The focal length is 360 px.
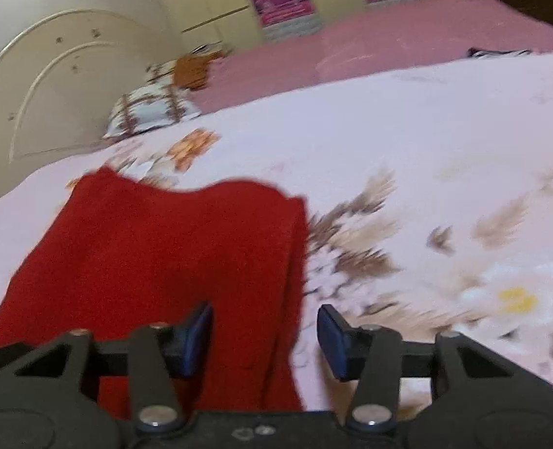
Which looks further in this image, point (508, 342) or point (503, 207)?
point (503, 207)

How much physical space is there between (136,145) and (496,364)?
52.1 centimetres

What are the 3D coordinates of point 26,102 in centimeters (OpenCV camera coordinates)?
(-96.1, -47.2, 109.0)

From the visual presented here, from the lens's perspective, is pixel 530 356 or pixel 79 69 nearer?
pixel 530 356

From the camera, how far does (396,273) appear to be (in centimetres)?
20.4

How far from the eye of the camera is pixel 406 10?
1.451 m

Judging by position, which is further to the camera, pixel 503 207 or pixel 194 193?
pixel 194 193

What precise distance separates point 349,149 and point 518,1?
320.3 centimetres

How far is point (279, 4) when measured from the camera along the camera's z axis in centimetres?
216.3

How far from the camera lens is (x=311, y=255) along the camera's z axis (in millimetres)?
237

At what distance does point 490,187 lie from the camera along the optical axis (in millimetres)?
223

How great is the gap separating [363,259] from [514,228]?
10.2 cm

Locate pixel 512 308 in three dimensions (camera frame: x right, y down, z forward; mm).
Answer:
(125, 44, 158)

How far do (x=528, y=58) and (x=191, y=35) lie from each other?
2.554m

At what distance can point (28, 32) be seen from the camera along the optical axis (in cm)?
107.7

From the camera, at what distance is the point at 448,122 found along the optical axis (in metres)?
0.293

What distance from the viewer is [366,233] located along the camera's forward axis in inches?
9.28
